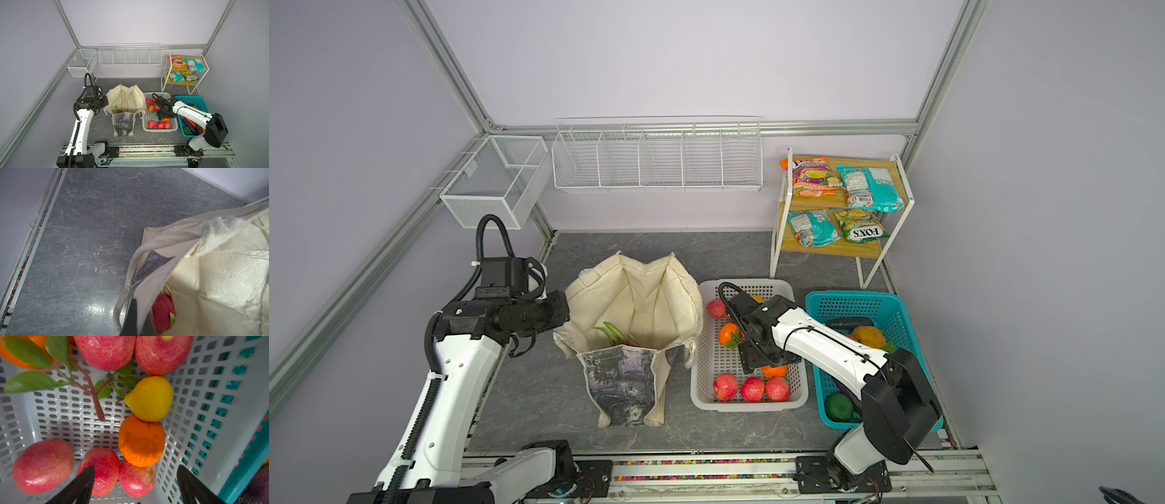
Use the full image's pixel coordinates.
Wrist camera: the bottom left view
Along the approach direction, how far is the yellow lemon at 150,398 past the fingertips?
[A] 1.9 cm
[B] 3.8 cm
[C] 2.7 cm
B
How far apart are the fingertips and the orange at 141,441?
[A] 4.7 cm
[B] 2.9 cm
B
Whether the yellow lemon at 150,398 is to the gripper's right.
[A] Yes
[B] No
A
